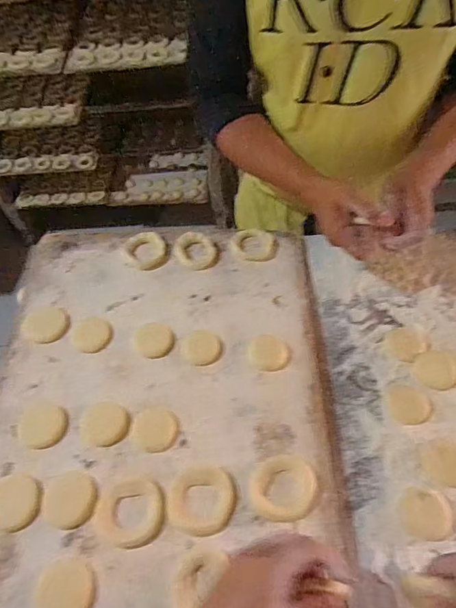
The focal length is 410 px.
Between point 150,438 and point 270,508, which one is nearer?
point 270,508

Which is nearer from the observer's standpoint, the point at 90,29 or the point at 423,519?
the point at 423,519

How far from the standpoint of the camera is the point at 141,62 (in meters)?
1.297

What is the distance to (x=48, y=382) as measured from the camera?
1.757 ft

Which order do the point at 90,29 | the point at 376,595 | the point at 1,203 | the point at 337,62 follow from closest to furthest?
the point at 376,595
the point at 337,62
the point at 90,29
the point at 1,203

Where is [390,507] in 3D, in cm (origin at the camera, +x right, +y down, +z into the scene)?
(18.4, 23.0, 46.5)

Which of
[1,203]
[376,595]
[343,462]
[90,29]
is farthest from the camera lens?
[1,203]

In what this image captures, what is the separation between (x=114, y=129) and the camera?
182.5 centimetres

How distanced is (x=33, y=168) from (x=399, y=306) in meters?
1.566

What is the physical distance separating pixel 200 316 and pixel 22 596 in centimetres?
36.6

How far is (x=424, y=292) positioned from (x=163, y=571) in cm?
50.5

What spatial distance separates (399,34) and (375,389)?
0.455 m

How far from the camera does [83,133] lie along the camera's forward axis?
1732mm

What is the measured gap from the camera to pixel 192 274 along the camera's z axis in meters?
0.631

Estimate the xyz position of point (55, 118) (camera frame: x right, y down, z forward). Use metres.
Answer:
(-0.629, -0.679, 1.503)

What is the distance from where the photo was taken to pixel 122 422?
504 millimetres

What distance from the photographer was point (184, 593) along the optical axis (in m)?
0.400

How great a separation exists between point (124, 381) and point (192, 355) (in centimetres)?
9.5

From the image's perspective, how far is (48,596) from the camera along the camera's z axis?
409 mm

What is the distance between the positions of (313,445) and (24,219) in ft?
5.942

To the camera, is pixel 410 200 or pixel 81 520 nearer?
pixel 81 520

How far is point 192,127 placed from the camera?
188.0 centimetres

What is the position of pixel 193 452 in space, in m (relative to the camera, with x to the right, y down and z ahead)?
(-0.040, 0.174, 0.482)
